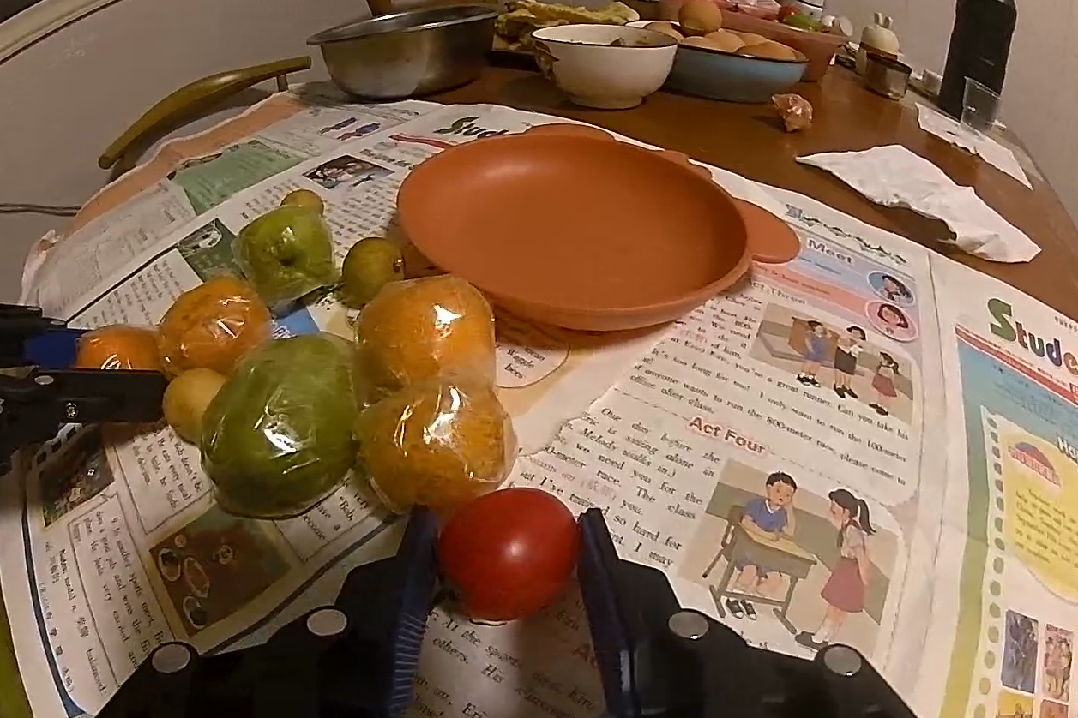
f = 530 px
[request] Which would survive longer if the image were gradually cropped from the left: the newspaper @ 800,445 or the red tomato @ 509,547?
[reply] The newspaper
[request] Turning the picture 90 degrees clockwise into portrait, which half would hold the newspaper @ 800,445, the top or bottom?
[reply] Bottom
